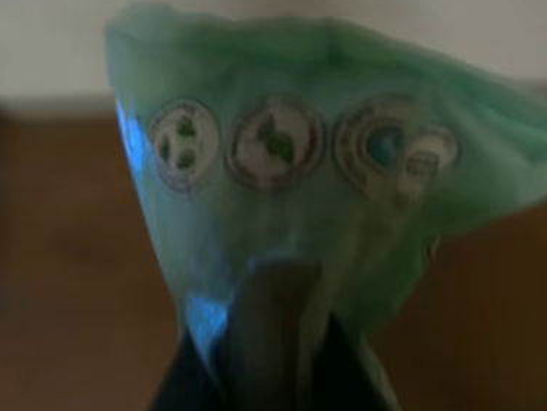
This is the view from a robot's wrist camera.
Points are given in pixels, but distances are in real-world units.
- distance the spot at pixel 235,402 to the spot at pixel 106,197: 0.282 m.
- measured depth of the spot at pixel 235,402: 0.065 m.
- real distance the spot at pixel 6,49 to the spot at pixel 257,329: 0.259 m.
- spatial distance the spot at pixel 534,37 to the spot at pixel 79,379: 0.362 m.
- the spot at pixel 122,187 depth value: 0.326 m.
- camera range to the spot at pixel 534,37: 0.313 m.
